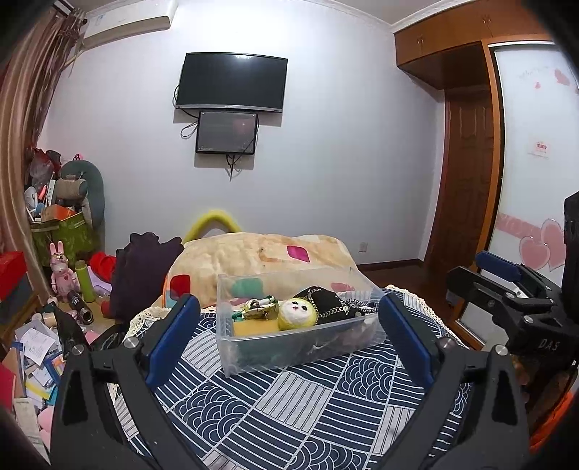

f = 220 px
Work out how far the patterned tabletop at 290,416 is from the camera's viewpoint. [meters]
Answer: 0.192m.
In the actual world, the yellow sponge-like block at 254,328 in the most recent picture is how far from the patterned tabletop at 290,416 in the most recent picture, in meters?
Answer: 0.122m.
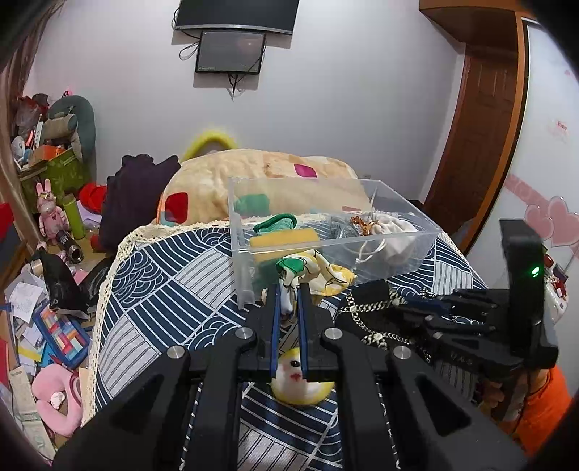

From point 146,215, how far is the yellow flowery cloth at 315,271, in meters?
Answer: 0.592m.
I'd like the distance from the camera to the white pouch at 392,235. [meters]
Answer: 0.215m.
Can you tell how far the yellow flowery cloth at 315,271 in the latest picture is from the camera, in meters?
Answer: 0.131m.
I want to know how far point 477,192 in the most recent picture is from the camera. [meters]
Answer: 1.456m.
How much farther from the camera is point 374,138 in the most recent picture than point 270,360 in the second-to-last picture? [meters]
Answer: 1.385m.
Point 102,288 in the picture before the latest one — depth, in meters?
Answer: 0.687m.
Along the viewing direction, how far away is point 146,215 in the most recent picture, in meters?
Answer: 0.538m.
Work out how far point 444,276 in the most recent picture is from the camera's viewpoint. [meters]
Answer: 0.266m.
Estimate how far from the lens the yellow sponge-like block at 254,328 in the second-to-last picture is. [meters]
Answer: 0.258m.
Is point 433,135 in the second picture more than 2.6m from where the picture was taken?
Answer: Nope.
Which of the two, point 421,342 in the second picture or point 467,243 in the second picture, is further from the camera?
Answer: Point 467,243 in the second picture.
